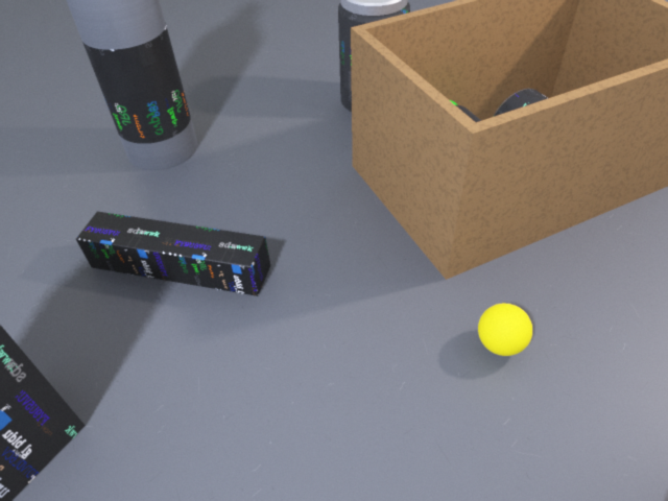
Please verify whether the lens is less than 30cm from the ball seen at 505,329. Return JSON. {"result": false}
Is the box seen at 176,253 at a shallower depth than pixel 434,0? Return JSON. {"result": true}
Need the farther of pixel 526,190 and pixel 431,436 from the camera. Return JSON. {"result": "pixel 526,190"}
Estimate the camera's range to pixel 390,283. [centimeters] Return JSON. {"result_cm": 52.6}
Distance between pixel 434,0 and pixel 390,283 please
[centimeters] Return JSON. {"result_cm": 65.7}
I want to know how far pixel 537,156 is from the camera. [centimeters] Return JSON. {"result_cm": 45.7}
Camera-to-pixel 496,215 range? [centimeters] Return JSON. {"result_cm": 49.0}
